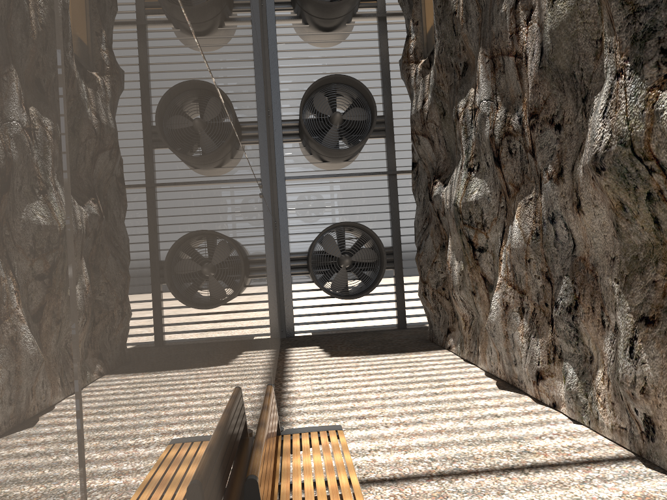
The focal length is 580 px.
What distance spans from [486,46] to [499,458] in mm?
4855

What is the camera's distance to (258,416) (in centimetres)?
430

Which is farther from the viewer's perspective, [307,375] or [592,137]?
[307,375]

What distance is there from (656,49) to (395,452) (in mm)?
3576

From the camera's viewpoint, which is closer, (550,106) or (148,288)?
(148,288)

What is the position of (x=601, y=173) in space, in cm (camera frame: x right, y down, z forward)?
(199, -57, 429)

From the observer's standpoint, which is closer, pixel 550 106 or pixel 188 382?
pixel 188 382

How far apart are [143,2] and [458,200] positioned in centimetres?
683

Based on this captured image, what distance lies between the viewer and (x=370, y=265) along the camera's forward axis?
13210 millimetres

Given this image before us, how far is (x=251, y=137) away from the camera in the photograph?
5573 millimetres

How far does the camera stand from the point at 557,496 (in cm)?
377

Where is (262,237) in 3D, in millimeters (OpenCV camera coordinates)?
(-816, -147, 6672)

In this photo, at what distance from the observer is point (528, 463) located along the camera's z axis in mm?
4376

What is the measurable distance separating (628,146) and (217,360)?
10.6 ft

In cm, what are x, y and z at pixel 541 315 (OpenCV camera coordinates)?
(221, 69, 613)

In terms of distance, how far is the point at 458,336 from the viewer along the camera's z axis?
9650 millimetres

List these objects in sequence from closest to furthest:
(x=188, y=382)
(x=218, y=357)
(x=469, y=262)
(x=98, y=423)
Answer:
(x=98, y=423)
(x=188, y=382)
(x=218, y=357)
(x=469, y=262)

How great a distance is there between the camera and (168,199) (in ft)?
5.14

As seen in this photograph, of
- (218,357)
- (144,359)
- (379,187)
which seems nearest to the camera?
(144,359)

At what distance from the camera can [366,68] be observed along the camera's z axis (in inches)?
529

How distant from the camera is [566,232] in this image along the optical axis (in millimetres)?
5425

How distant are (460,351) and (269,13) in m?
8.81

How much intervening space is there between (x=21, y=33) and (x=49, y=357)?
1.37 ft
